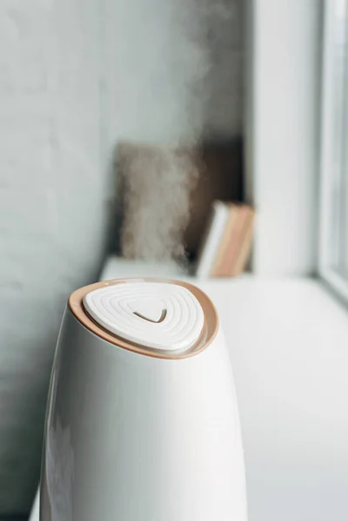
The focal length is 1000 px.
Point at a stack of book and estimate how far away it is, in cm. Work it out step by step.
Location: (226, 240)
Edges: (214, 276), (239, 204)
Size in pixels = √((239 - 214)² + (276 - 204)²) = 76 px
Physical size ≈ 18.0 cm
Depth = focal length · physical size / size in pixels = 1000 · 18.0 / 76 = 236.8 cm
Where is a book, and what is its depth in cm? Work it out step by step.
Location: (212, 239)
Edges: (201, 276), (223, 202)
Size in pixels = √((223 - 201)² + (276 - 202)²) = 77 px
Physical size ≈ 18.0 cm
Depth = focal length · physical size / size in pixels = 1000 · 18.0 / 77 = 233.8 cm
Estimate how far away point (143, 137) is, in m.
2.627
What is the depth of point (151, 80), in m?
2.591
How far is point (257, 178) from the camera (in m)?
2.407
